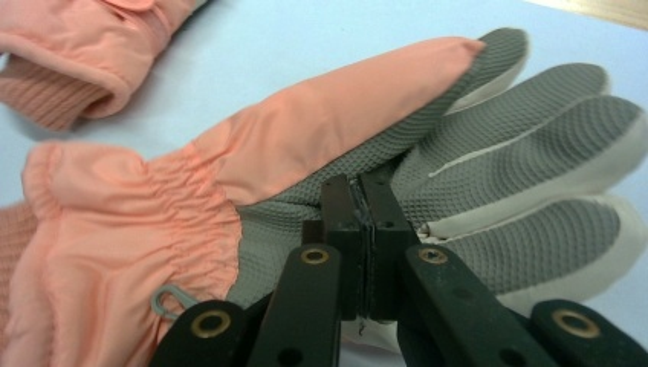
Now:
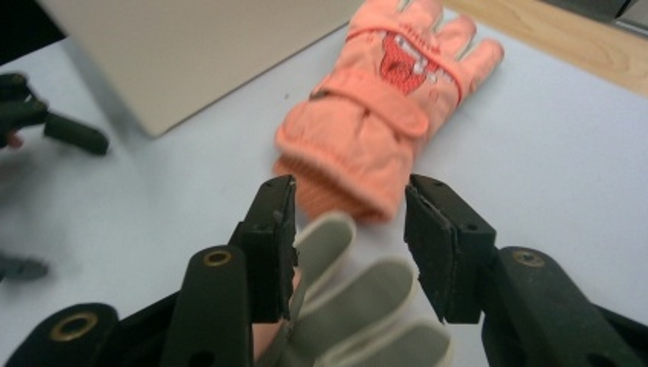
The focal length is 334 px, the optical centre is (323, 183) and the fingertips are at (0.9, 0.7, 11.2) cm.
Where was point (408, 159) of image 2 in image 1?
[138, 36]
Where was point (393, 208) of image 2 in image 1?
[116, 81]
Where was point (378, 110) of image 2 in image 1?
out of view
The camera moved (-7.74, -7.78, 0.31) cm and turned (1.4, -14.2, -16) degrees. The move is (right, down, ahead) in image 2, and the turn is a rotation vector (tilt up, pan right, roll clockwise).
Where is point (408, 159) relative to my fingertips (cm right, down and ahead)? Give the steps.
In image 1: (138, 36)
Lens distortion: small
Without the rotation = (138, 36) rotated by (-1.4, 14.2, 16) degrees = (276, 27)
Parallax in x = 276 − 408 = -132 px
Pixels from centre = 276 − 323 = -47 px
Depth = (focal length × move right − pixels from centre × move ahead) / parallax = (334 × (-7.74) − (-47) × 0.31) / (-132) = (-2585.16 − (-14.57)) / (-132) = -2570.59 / (-132) = 19.5 cm
Right of the camera = (x − centre x) × depth / focal length = (408 − 323) × 19.5 / 334 = 5.0 cm
Down from the camera = (y − centre y) × depth / focal length = (159 − 183) × 19.5 / 334 = -1.4 cm
Offset = (right, down, depth) − fingertips = (5.0, -1.4, 19.5) − (0.9, 0.7, 11.2) = (4.1, -2.1, 8.3) cm
Between the fingers? no
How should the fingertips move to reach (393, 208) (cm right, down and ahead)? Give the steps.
In image 1: (116, 81)
Lens distortion: small
Without the rotation = (116, 81) rotated by (-1.4, 14.2, 16) degrees = (247, 63)
Parallax in x = 247 − 393 = -146 px
Pixels from centre = 247 − 323 = -76 px
Depth = (focal length × move right − pixels from centre × move ahead) / parallax = (334 × (-7.74) − (-76) × 0.31) / (-146) = (-2585.16 − (-23.56)) / (-146) = -2561.6 / (-146) = 17.5 cm
Right of the camera = (x − centre x) × depth / focal length = (393 − 323) × 17.5 / 334 = 3.7 cm
Down from the camera = (y − centre y) × depth / focal length = (208 − 183) × 17.5 / 334 = 1.3 cm
Offset = (right, down, depth) − fingertips = (3.7, 1.3, 17.5) − (0.9, 0.7, 11.2) = (2.8, 0.6, 6.3) cm
Between the fingers? no
